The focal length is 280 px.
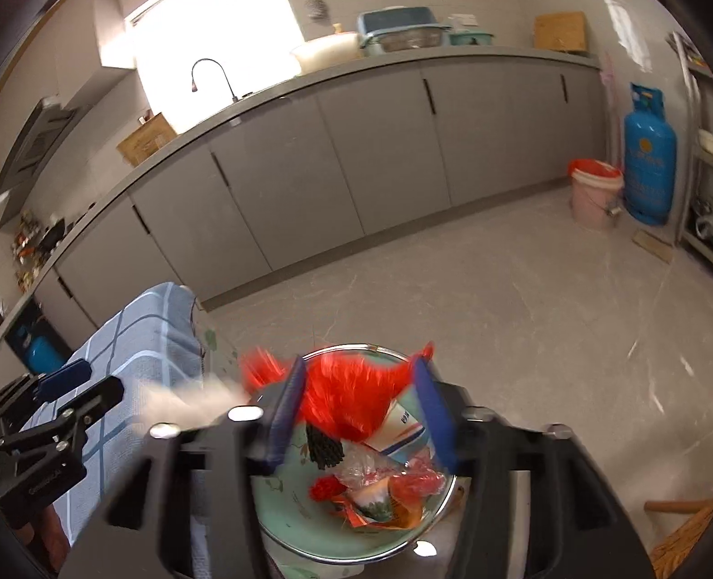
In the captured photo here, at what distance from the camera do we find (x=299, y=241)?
3.662 ft

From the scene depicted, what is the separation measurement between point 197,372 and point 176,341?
54 millimetres

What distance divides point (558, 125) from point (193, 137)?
161.3 centimetres

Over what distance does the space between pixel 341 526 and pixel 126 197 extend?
128.9cm

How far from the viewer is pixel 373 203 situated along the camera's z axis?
1.073 metres

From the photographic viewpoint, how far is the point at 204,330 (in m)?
0.536

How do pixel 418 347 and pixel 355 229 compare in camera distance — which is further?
pixel 355 229

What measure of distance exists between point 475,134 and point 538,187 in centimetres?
48.4

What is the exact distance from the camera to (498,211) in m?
1.152

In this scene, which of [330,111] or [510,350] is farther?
[330,111]

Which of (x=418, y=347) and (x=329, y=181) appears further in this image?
(x=329, y=181)

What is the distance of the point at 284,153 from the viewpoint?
0.896m

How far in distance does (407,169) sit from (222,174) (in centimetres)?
70.6

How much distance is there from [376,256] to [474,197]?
20.56 inches

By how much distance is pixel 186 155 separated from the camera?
0.810 m

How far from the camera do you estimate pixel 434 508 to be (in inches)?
6.44

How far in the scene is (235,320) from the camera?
1132 mm

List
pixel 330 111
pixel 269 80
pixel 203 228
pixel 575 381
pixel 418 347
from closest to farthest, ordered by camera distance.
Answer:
pixel 575 381, pixel 418 347, pixel 330 111, pixel 203 228, pixel 269 80

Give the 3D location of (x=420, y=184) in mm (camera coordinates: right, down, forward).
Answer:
(258, -426, 1053)

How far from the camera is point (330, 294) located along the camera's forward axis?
3.479 feet

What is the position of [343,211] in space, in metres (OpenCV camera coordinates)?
(-0.051, -0.306, 1.072)

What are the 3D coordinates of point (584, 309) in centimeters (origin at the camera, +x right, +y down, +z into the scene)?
(67.9, 5.8, 62.9)

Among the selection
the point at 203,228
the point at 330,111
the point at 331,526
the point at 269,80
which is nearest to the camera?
the point at 331,526
